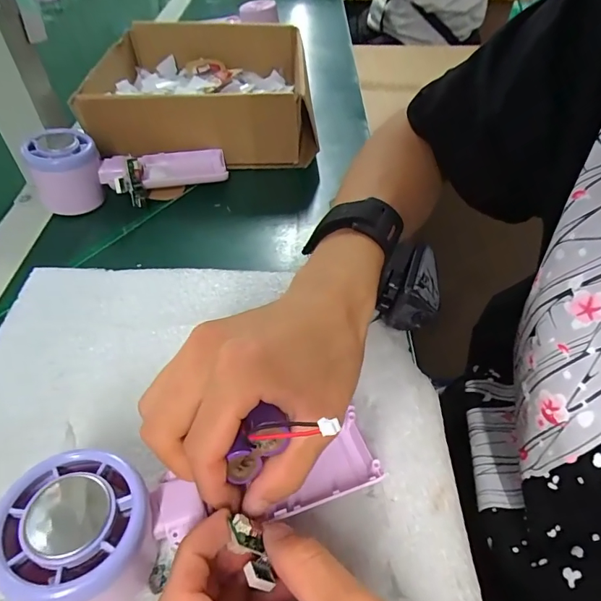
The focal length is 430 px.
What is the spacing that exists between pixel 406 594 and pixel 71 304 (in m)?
0.267

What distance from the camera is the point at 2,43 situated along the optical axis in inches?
12.64

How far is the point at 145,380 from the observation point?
266 millimetres

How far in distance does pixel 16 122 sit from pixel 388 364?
37.1cm

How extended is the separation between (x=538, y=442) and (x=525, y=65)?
0.215 metres

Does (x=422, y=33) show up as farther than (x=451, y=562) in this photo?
Yes

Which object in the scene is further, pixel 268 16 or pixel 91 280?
pixel 268 16

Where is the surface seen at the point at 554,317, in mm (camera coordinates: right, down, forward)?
(133, 9, 227)

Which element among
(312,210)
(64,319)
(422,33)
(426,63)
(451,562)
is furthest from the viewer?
(422,33)

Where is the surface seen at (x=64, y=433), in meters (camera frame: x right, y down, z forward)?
(-0.133, 0.075, 0.244)

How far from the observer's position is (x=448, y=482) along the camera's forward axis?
22.6 centimetres

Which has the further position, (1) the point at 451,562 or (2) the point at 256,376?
(1) the point at 451,562

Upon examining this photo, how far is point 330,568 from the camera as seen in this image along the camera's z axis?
158 mm

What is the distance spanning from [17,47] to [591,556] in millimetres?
502

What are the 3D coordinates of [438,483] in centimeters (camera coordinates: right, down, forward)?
(7.2, 9.5, 22.5)

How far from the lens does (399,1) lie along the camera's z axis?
43.77 inches

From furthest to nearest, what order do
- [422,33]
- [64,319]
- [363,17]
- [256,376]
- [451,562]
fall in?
[363,17]
[422,33]
[64,319]
[451,562]
[256,376]

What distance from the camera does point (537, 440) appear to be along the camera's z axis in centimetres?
23.7

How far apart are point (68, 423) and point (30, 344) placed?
6.7 cm

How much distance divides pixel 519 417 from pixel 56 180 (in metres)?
0.382

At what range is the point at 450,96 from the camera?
11.93 inches

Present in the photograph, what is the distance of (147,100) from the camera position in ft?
1.232

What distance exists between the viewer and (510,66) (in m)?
0.261
